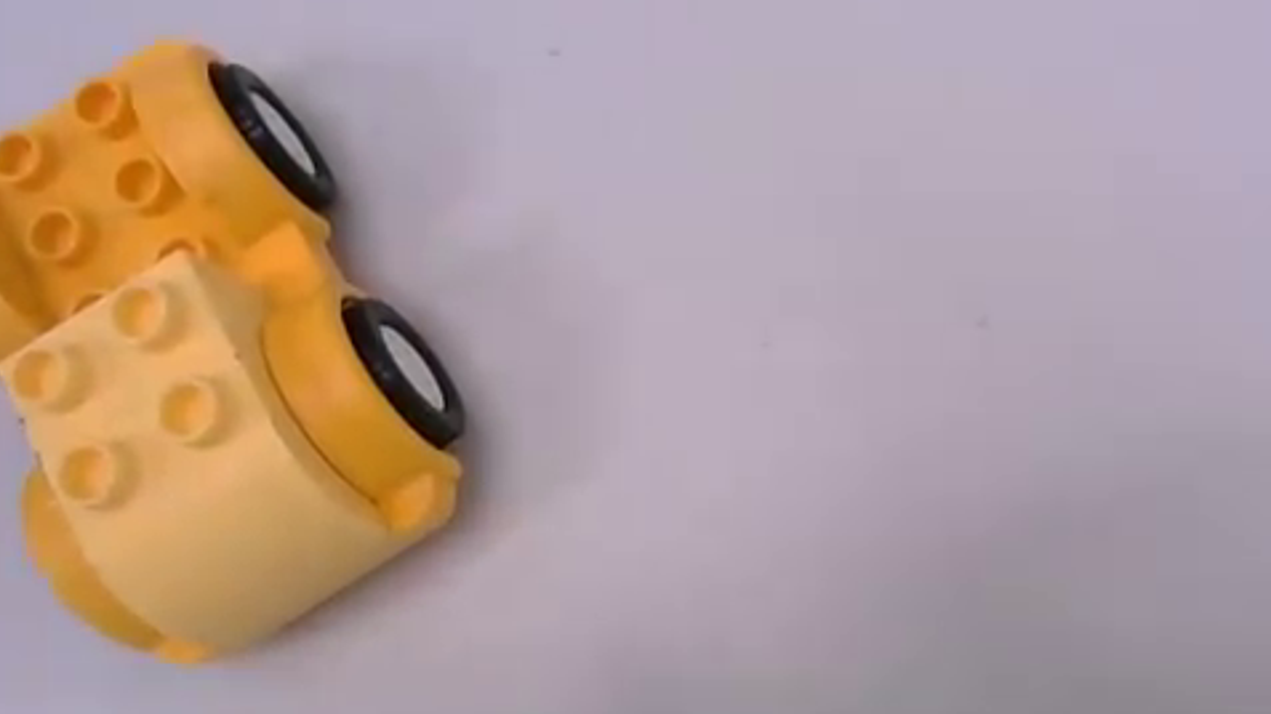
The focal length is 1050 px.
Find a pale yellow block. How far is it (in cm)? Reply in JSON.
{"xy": [201, 462], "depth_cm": 14.1}
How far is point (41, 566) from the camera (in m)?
0.148
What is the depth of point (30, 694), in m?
0.178
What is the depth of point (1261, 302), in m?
0.169
